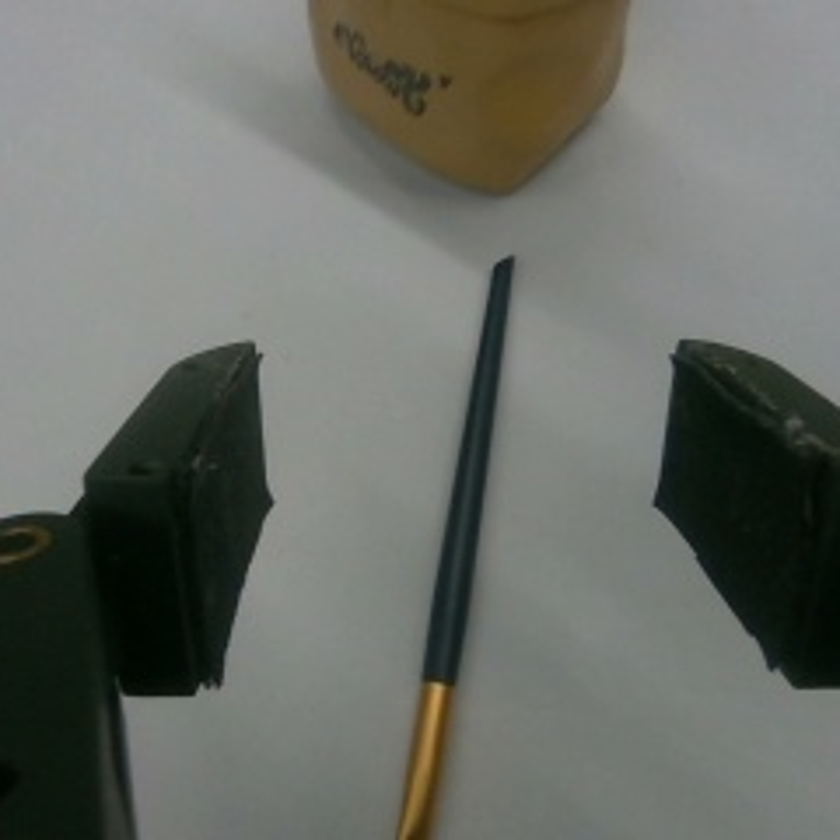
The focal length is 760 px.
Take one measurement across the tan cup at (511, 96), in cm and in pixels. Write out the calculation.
Real span ≈ 7.3 cm
Edge pixels: (337, 96), (607, 96)
Span in the image = 607 - 337 = 270 px
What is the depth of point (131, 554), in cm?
7.4
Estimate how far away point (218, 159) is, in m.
0.220
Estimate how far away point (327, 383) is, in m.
0.191
